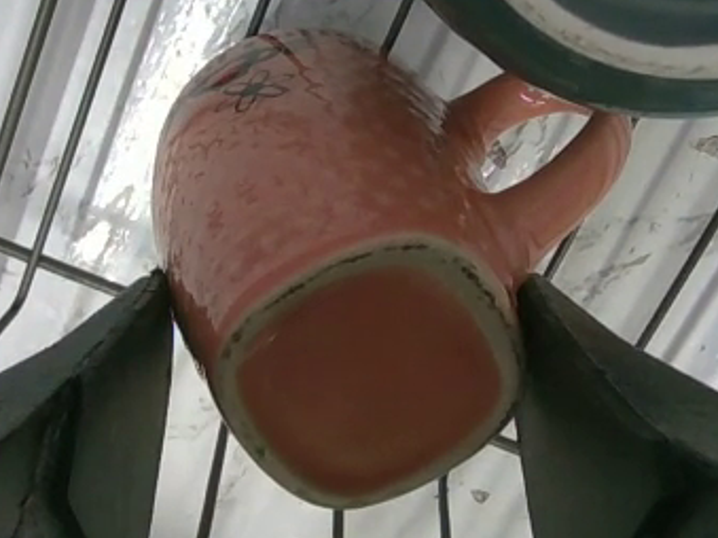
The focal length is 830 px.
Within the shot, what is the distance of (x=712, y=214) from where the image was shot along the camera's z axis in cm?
22.7

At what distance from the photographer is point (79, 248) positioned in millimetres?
232

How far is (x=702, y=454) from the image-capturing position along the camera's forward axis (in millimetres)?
74

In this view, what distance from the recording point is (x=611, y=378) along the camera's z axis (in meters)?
0.098

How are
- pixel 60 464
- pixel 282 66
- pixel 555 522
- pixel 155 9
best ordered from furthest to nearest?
pixel 155 9, pixel 282 66, pixel 555 522, pixel 60 464

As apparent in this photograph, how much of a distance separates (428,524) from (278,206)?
0.577 feet

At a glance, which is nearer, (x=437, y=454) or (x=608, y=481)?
(x=608, y=481)

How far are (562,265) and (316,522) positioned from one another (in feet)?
0.366

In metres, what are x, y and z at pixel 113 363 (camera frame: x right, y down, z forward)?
(-0.032, 0.012, 0.110)

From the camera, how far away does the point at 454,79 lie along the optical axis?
0.696 ft

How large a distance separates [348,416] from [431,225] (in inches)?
1.19

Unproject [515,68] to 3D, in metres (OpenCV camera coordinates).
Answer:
(0.021, -0.026, 0.107)

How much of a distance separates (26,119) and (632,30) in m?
0.170

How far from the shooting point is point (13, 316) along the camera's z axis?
241mm

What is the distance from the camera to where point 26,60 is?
0.209 meters

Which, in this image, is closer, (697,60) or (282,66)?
(697,60)

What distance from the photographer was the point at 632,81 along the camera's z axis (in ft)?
0.340

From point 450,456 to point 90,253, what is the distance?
0.140 metres

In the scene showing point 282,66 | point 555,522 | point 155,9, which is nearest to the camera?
point 555,522

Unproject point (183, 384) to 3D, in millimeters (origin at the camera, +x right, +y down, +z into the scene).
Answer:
(-52, 34, 250)

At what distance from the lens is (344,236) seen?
11.2cm

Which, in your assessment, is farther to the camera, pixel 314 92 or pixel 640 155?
pixel 640 155

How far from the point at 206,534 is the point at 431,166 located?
7.20 inches
